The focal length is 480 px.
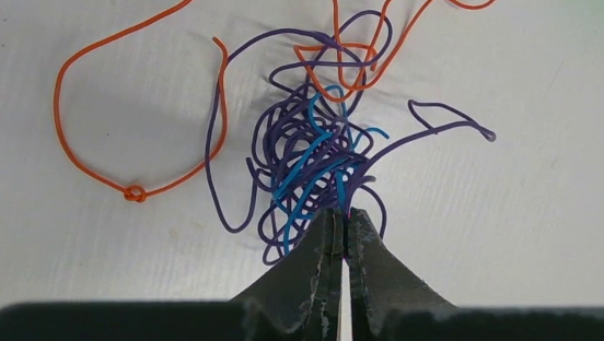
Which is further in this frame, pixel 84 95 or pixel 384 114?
pixel 384 114

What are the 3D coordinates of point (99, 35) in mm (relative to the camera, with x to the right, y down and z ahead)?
(-83, -56, 203)

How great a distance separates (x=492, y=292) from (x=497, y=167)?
0.079 metres

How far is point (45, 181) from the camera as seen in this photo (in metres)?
0.209

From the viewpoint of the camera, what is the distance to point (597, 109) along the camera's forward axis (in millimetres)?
279

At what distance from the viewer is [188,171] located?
0.223 m

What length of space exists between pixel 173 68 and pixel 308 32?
0.063 meters

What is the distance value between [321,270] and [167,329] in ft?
0.200

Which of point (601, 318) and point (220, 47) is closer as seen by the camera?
point (601, 318)

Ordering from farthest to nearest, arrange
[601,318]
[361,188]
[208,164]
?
[361,188]
[208,164]
[601,318]

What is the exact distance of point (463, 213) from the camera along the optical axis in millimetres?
267

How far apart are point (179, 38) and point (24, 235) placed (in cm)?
10.5

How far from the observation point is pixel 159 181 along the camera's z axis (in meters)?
0.221

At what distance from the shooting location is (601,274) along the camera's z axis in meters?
0.308

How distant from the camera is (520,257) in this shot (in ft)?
0.934

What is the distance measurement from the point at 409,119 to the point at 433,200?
0.049m

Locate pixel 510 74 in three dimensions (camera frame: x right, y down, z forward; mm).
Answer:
(118, -54, 257)

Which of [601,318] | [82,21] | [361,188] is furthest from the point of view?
[361,188]

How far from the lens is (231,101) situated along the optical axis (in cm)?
22.2

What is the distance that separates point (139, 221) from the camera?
0.222m

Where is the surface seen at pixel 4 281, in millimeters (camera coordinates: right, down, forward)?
(-124, 47, 213)

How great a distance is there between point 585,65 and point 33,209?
11.85 inches

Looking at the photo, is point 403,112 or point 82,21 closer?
point 82,21
